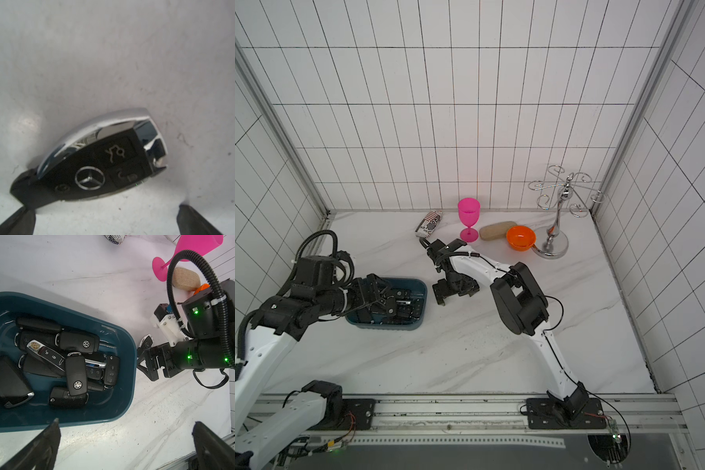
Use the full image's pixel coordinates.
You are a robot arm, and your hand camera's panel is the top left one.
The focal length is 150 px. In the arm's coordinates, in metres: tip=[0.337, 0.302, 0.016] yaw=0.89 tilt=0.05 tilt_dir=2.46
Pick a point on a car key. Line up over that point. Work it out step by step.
Car key: pixel (94, 166)
Spot straight below the gripper: (107, 214)
Offset right in the picture ≈ -0.006 m
Offset up in the picture ≈ 0.041 m
Picture right, in the arm's axes = (cos(yaw), sin(yaw)) = (cos(0.89), sin(0.89)) = (0.629, 0.777)
Picture up, in the arm's axes = (-sin(yaw), cos(yaw)) = (-0.777, 0.629)
Move = offset right × picture right + offset up × picture up = -0.006 × (0.629, 0.777) + 0.041 × (-0.777, 0.629) = (-0.036, 0.021) m
Target = tip + move = (0.337, 0.302) + (-0.036, 0.021) = (0.301, 0.323) m
Length of the move = √((-0.036)² + 0.021²) = 0.042 m
Lined up already (within 0.02 m)? 0.042 ≥ 0.02, so no
